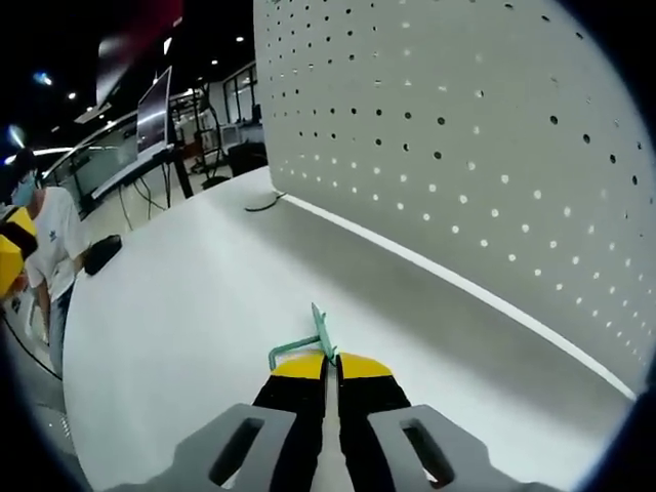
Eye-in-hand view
the table @ (185, 308)–the green hook assembly @ (308, 338) distance (cm) ... 11.9
dist the spot at pixel (206, 273) to the pegboard @ (492, 154) (cm) ... 26.2
the table @ (185, 308) z distance from camera (cm) ... 15.9
camera range to the pegboard @ (492, 154) (cm) ... 9.8
the spot at pixel (206, 273) depth value (cm) ... 19.4
the spot at pixel (253, 162) rearward offset from the spot at pixel (256, 194) (cm) ... 182.5
the green hook assembly @ (308, 338) distance from lens (cm) ... 13.6
the spot at pixel (453, 375) vs the spot at pixel (379, 283) closest ... spot at pixel (453, 375)
